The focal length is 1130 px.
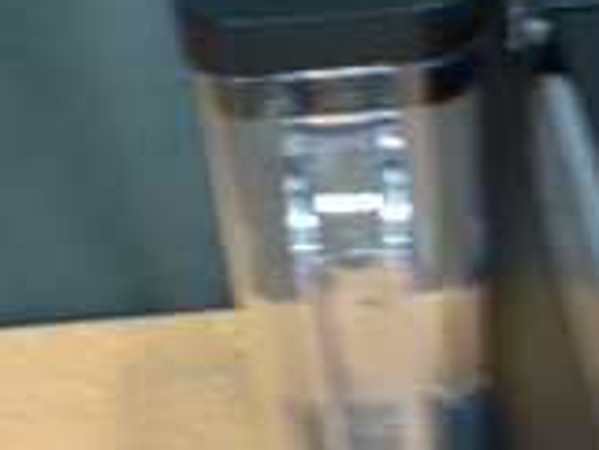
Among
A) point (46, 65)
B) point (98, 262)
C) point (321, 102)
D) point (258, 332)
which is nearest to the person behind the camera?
point (321, 102)

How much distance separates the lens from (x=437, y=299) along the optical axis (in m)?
0.324

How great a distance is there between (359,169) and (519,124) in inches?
1.53

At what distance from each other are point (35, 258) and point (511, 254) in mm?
374

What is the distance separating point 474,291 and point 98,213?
0.313 m

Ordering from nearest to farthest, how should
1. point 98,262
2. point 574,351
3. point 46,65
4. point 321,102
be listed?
point 574,351 < point 321,102 < point 46,65 < point 98,262

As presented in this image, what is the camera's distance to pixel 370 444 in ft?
1.036

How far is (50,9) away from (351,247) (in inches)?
12.14

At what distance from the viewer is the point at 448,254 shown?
316mm

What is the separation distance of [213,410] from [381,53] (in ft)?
1.106

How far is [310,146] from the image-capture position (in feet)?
0.912

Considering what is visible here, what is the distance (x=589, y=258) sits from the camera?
0.206 m

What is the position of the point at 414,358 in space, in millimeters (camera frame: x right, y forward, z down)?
(29, 286, 34)

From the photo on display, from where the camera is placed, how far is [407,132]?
284 millimetres

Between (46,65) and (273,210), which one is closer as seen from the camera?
(273,210)

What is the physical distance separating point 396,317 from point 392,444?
0.054m

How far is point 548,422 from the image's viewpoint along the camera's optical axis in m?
0.280

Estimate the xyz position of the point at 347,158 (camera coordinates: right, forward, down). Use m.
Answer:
(0.012, 0.275, -0.016)

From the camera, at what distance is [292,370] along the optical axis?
339 millimetres

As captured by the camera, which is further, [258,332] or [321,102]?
[258,332]

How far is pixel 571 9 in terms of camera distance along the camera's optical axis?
257 mm

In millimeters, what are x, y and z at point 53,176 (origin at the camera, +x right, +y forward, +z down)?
(-125, 585, -25)

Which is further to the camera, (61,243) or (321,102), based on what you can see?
(61,243)
